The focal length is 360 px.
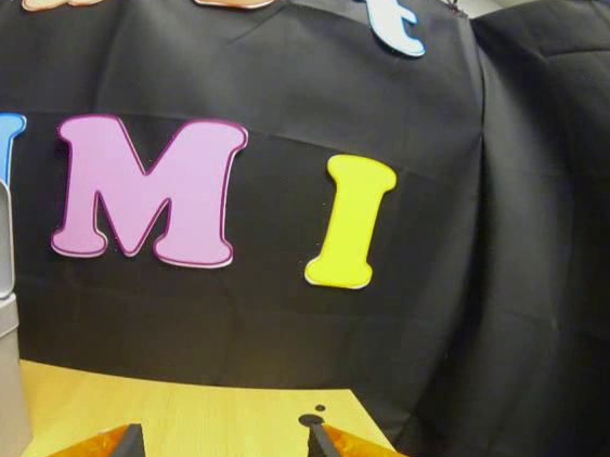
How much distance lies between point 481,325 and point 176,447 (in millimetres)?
785

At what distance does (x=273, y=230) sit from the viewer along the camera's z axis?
26.99 inches

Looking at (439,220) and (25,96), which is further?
(439,220)

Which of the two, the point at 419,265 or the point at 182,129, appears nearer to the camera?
the point at 182,129

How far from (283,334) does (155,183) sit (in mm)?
445

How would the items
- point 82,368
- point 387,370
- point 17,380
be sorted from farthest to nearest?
point 387,370 > point 82,368 > point 17,380

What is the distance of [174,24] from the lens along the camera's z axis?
1.910 feet

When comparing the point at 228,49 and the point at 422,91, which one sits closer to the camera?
the point at 228,49

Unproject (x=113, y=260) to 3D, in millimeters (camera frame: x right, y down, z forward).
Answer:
(-364, 62, 585)

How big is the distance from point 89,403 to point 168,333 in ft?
0.793

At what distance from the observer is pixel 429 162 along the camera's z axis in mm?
813

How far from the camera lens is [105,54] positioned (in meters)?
0.534

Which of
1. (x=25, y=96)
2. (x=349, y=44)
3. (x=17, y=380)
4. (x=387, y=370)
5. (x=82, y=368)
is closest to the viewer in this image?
(x=17, y=380)

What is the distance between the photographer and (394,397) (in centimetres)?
84.9

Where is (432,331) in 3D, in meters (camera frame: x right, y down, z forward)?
(0.362, 0.294, 0.859)

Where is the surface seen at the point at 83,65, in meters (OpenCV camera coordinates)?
(-0.401, -0.400, 0.520)

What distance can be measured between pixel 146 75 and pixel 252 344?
0.678m

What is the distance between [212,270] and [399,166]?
1.628ft

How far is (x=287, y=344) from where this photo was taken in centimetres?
72.8

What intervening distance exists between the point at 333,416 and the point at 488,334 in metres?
0.463

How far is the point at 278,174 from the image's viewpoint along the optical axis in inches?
26.73

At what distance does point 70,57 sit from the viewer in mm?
507

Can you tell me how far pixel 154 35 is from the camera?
567 millimetres
